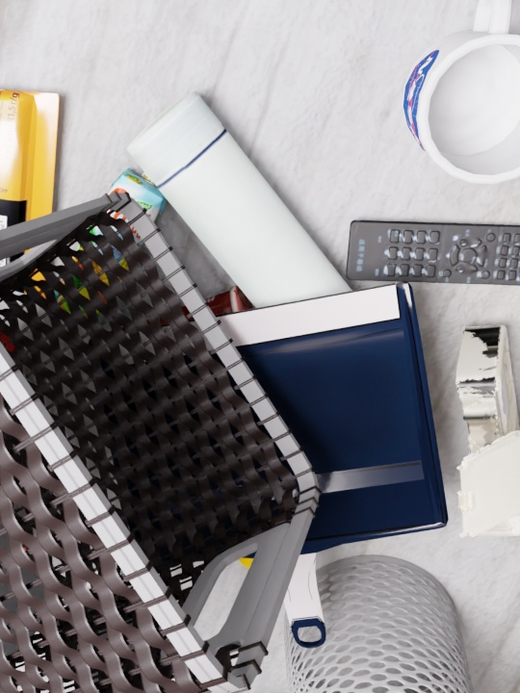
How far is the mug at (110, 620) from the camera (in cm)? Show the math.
Endpoints: (42, 653), (175, 652)
Actual size ≈ 12.0 cm
Apparent size = √((175 - 42)² + (653 - 652)²) = 133 px
Focal length ≈ 880 px
Depth = focal length · actual size / apparent size = 880 · 12.0 / 133 = 79.4 cm
